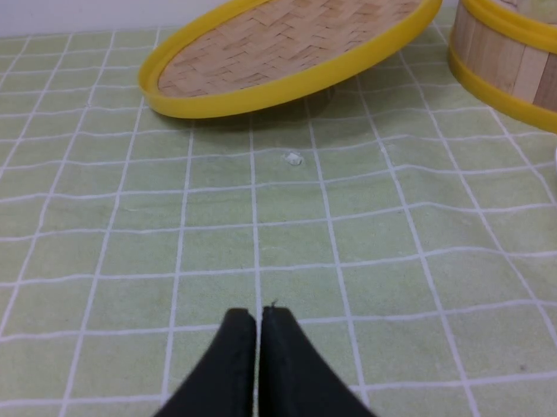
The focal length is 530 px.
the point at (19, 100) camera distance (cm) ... 47.7
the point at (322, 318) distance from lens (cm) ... 29.0
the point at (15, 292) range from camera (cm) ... 30.7
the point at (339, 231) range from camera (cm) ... 33.9
